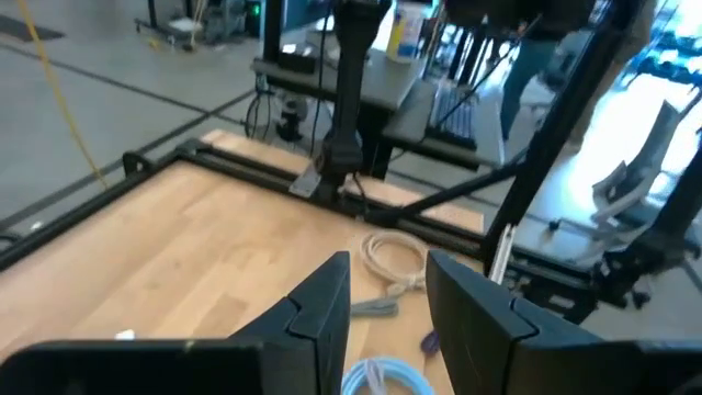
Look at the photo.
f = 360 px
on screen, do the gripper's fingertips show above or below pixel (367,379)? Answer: above
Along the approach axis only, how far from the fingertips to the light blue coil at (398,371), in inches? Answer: 11 in
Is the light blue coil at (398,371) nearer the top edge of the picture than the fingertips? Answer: no
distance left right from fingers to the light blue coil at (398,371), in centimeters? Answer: right by 5 cm
